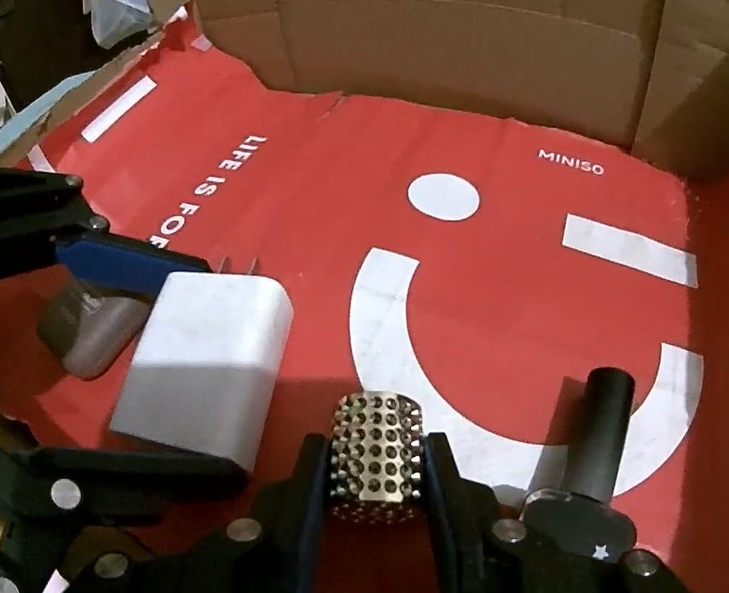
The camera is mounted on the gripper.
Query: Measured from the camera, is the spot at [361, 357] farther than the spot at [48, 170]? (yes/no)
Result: no
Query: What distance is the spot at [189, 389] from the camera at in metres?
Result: 0.117 meters
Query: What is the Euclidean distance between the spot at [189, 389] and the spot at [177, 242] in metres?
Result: 0.101 meters
